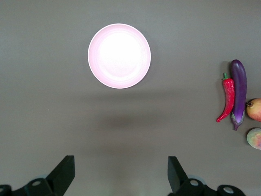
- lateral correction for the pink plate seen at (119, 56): left
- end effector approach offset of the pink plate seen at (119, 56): 35.8 cm
